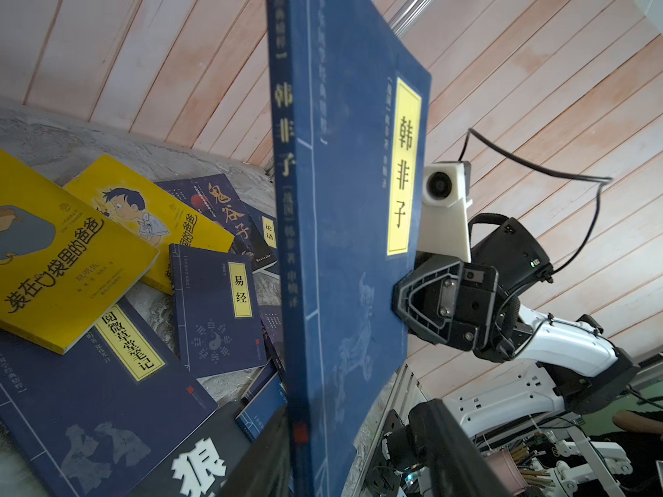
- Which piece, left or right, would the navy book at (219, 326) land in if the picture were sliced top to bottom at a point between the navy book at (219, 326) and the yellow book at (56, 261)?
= right
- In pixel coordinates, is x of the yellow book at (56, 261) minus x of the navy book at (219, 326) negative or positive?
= negative
